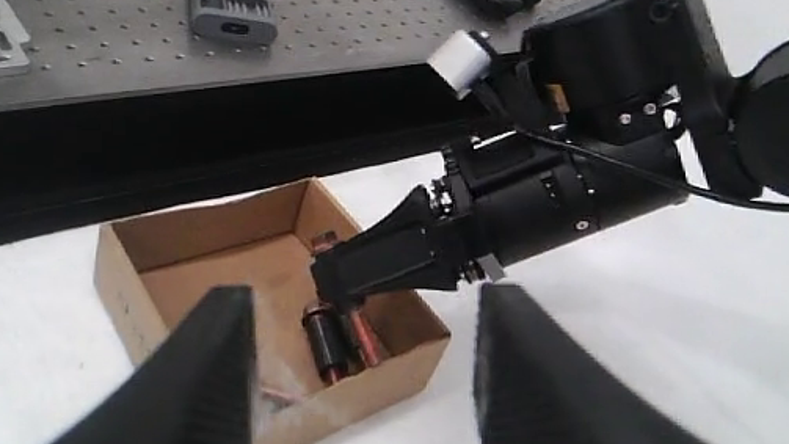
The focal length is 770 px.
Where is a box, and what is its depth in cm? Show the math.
Location: (160, 259)
Edge pixels: (222, 205), (331, 434)
Size in pixels = sqrt((331 - 222)^2 + (434 - 205)^2) = 254 px
Actual size: about 15.6 cm
Distance = focal length * actual size / size in pixels = 770 * 15.6 / 254 = 47.3 cm
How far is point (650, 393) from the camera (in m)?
0.512
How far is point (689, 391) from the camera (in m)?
0.523
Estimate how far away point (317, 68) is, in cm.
63.8
